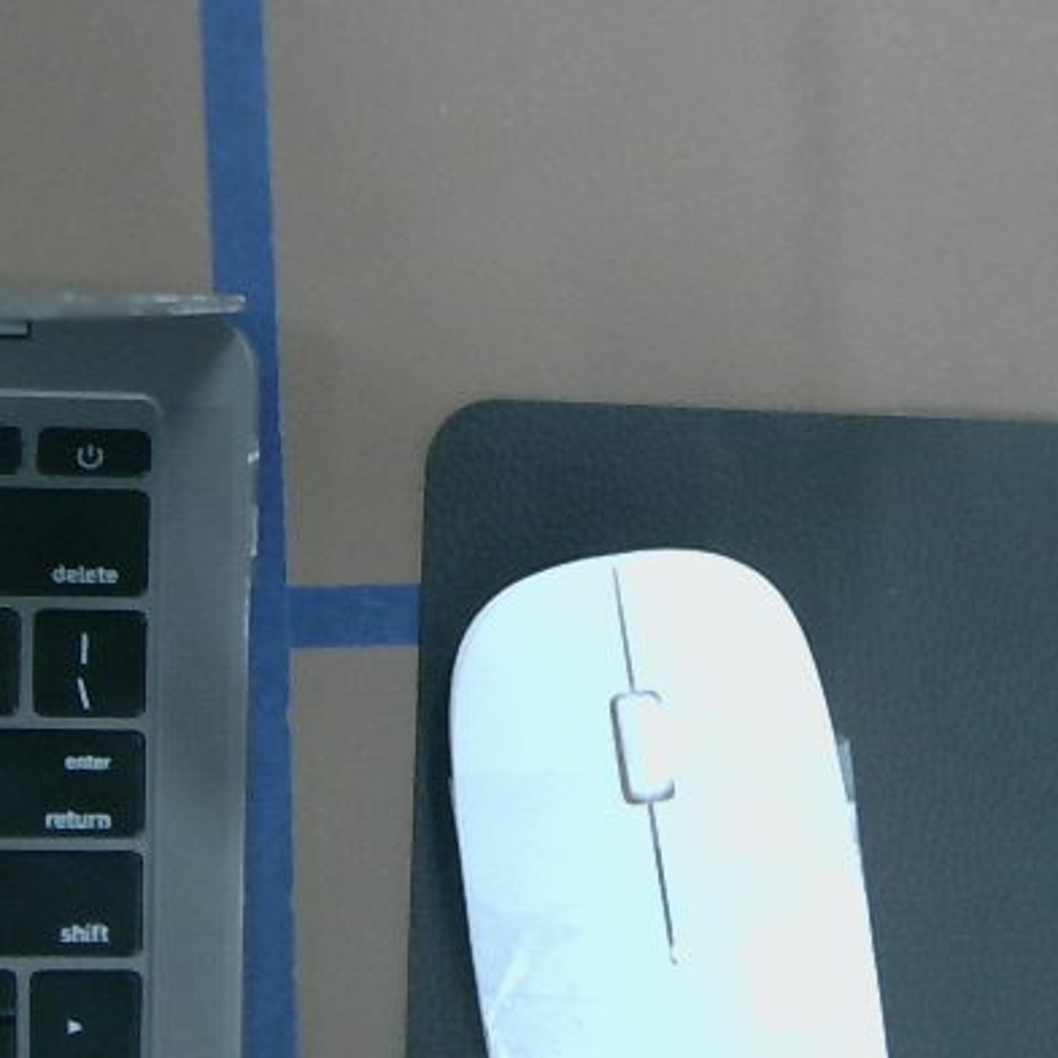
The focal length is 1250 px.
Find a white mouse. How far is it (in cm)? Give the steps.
Location: (665, 894)
Edge pixels: (461, 842), (846, 793)
Span in pixels = sqrt((846 - 461)^2 + (842 - 793)^2) = 388 px
Real span ≈ 6.1 cm
Distance = focal length * real span / span in pixels = 1250 * 6.1 / 388 = 19.7 cm
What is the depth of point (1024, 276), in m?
0.203
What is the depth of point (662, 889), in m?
0.194
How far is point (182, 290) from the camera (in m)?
0.198
